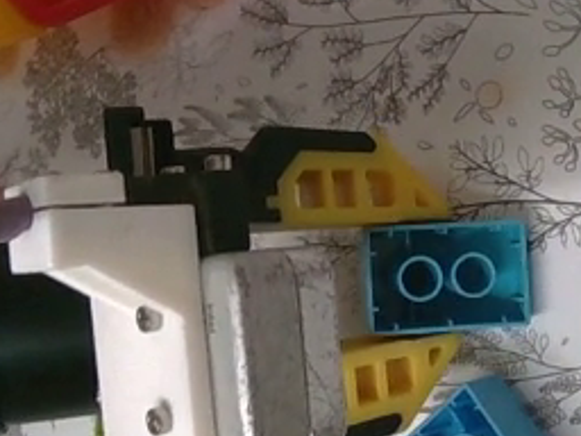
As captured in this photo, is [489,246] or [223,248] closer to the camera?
[223,248]

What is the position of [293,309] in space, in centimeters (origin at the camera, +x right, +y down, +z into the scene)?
(0.1, 1.8, 17.0)

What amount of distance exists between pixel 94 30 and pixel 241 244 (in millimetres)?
260

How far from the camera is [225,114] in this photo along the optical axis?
349 millimetres

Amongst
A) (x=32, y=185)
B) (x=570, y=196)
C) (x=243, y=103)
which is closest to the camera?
(x=32, y=185)

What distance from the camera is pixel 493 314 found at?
0.840ft

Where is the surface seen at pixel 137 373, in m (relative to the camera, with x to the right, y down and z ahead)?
(-0.030, 0.031, 0.179)

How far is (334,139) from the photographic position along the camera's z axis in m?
0.242

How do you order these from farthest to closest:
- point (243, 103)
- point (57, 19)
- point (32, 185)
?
point (57, 19) → point (243, 103) → point (32, 185)

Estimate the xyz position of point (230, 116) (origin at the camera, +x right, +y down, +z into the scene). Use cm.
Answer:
(-2.2, -3.9, 34.7)

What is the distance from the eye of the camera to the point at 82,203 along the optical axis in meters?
0.160

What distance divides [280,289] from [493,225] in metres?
0.107

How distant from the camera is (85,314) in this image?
224 millimetres

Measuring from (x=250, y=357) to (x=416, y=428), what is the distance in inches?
5.38

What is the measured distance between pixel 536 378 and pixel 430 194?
6.4cm

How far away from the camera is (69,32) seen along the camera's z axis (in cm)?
41.8

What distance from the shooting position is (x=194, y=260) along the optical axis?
0.169m

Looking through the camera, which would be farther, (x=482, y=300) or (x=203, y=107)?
(x=203, y=107)

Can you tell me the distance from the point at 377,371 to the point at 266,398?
0.281 feet

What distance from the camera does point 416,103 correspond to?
28.9 centimetres

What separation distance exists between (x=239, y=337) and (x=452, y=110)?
0.143 metres

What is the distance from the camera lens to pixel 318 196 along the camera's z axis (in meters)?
0.242

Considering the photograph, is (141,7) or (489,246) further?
(141,7)
